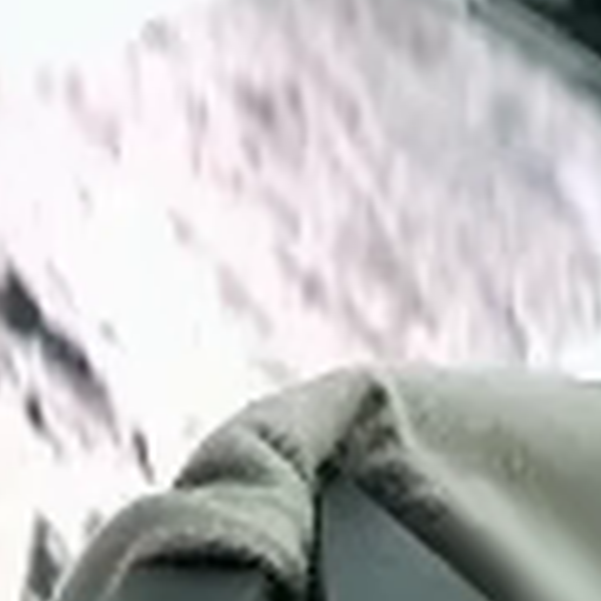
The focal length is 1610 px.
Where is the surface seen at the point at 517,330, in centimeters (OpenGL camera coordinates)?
(13.7, -1.9, -101.4)

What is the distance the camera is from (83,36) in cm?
108.4

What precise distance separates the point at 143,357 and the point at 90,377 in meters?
0.036

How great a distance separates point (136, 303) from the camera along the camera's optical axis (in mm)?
936

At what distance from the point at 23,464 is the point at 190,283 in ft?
0.579

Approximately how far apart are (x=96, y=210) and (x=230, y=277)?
0.092m

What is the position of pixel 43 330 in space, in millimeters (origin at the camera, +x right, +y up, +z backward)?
(-144, -17, -901)

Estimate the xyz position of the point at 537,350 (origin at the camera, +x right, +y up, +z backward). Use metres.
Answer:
(0.148, -0.031, -1.003)

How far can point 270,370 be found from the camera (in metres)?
0.928

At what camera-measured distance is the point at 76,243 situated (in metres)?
0.954

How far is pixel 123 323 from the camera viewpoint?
92.2 cm

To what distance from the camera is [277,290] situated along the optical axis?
0.978 metres

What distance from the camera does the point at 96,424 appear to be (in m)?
0.866

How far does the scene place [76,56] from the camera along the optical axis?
1067mm

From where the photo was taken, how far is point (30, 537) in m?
0.801
